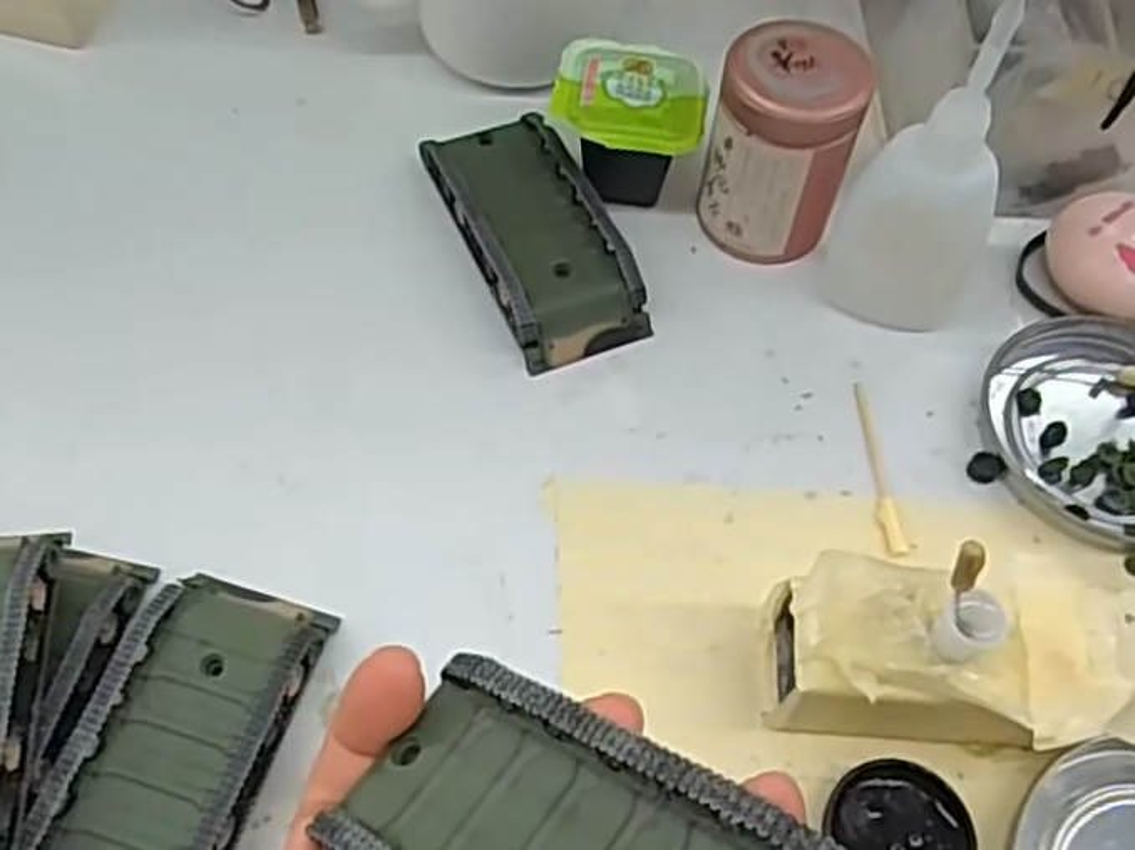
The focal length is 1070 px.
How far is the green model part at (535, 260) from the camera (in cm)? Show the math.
Endpoints: (487, 129), (601, 353)
Real size ≈ 8.3 cm
Size in pixels = sqrt((601 - 487)^2 + (353 - 129)^2) = 251 px
Distance = focal length * real size / size in pixels = 1070 * 8.3 / 251 = 35.4 cm
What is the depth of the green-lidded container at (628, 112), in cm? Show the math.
Endpoints: (627, 44), (627, 205)
Real size ≈ 5.5 cm
Size in pixels = 205 - 44 = 161 px
Distance = focal length * real size / size in pixels = 1070 * 5.5 / 161 = 36.6 cm
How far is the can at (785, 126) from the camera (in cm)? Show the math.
Endpoints: (819, 23), (741, 260)
Real size ≈ 7.9 cm
Size in pixels = sqrt((819 - 741)^2 + (260 - 23)^2) = 250 px
Distance = focal length * real size / size in pixels = 1070 * 7.9 / 250 = 33.8 cm
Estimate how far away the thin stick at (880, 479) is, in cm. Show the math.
Endpoints: (853, 387), (902, 555)
Real size ≈ 5.2 cm
Size in pixels = sqrt((902 - 853)^2 + (555 - 387)^2) = 175 px
Distance = focal length * real size / size in pixels = 1070 * 5.2 / 175 = 31.8 cm
